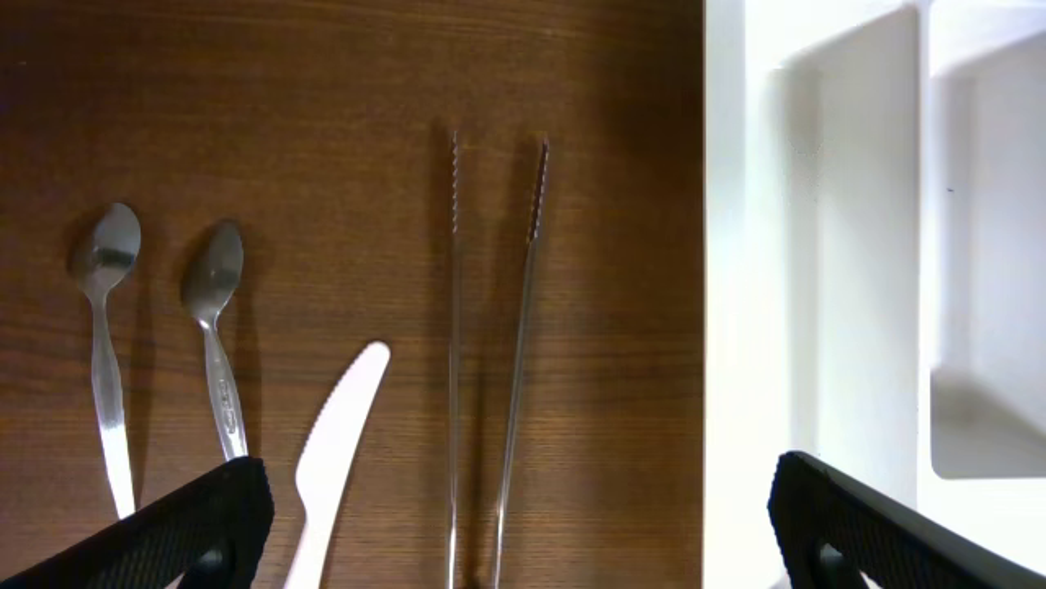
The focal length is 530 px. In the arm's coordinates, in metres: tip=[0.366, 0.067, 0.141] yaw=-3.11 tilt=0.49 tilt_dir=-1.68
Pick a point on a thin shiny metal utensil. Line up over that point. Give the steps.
Thin shiny metal utensil: at (543, 166)
Spot straight below the gripper: (497, 379)
Offset right in the image ≈ 0.020 m
Offset up in the image ≈ 0.098 m
Image right, in the arm's axes = (cos(yaw), sin(yaw)) = (cos(-3.11), sin(-3.11)) = (-1.000, -0.032)
Image up, in the arm's axes = (-sin(yaw), cos(yaw)) = (0.032, -1.000)
Move = offset right · image right + offset up · image up = 0.020 · (-1.000, -0.032) + 0.098 · (0.032, -1.000) = (-0.017, -0.099) m
New position = tip + move = (0.366, 0.067) + (-0.017, -0.099) = (0.349, -0.032) m
Distance to move = √((-0.017)² + (-0.099)²) = 0.100 m
Lined up to begin with (within 0.02 m)? 0.100 ≥ 0.02, so no
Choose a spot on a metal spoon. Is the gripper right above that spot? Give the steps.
Metal spoon: at (208, 285)
Spot straight below the gripper: (497, 379)
Offset right in the image ≈ -0.129 m
Offset up in the image ≈ 0.041 m
Image right, in the arm's axes = (cos(yaw), sin(yaw)) = (cos(-3.11), sin(-3.11)) = (-1.000, -0.032)
Image up, in the arm's axes = (-sin(yaw), cos(yaw)) = (0.032, -1.000)
Move = offset right · image right + offset up · image up = -0.129 · (-1.000, -0.032) + 0.041 · (0.032, -1.000) = (0.130, -0.037) m
New position = tip + move = (0.366, 0.067) + (0.130, -0.037) = (0.496, 0.030) m
Distance to move = √(0.130² + (-0.037)²) = 0.135 m
Lined up (within 0.02 m)? 0.135 ≥ 0.02, so no
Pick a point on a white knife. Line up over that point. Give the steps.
White knife: at (324, 463)
Spot straight below the gripper: (497, 379)
Offset right in the image ≈ -0.077 m
Offset up in the image ≈ -0.038 m
Image right, in the arm's axes = (cos(yaw), sin(yaw)) = (cos(-3.11), sin(-3.11)) = (-1.000, -0.032)
Image up, in the arm's axes = (-sin(yaw), cos(yaw)) = (0.032, -1.000)
Move = offset right · image right + offset up · image up = -0.077 · (-1.000, -0.032) + (-0.038) · (0.032, -1.000) = (0.076, 0.040) m
New position = tip + move = (0.366, 0.067) + (0.076, 0.040) = (0.442, 0.107) m
Distance to move = √(0.076² + 0.040²) = 0.086 m
Lined up to begin with (within 0.02 m)? 0.086 ≥ 0.02, so no
